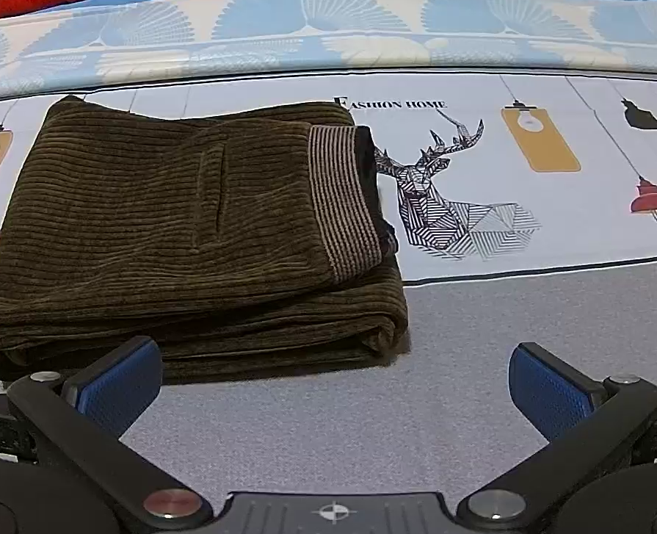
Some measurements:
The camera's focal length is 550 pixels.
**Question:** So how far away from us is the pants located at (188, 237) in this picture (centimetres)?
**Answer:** The pants located at (188, 237) sits about 38.7 cm away.

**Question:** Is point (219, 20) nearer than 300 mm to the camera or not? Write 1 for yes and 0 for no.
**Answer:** 0

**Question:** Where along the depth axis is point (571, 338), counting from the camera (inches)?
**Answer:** Depth: 15.7 in.

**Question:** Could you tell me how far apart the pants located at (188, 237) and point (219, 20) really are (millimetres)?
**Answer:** Approximately 499 mm.

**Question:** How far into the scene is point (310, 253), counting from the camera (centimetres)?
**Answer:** Close to 36.6 cm.

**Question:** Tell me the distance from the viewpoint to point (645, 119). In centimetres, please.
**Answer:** Maybe 60.8 cm.

